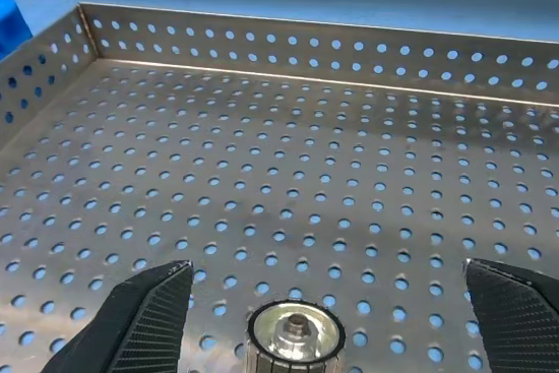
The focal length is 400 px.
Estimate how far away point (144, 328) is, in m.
0.072
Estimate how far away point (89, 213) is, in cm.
22.9
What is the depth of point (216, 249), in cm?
21.1
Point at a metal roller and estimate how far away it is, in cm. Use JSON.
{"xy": [295, 338], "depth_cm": 14.6}
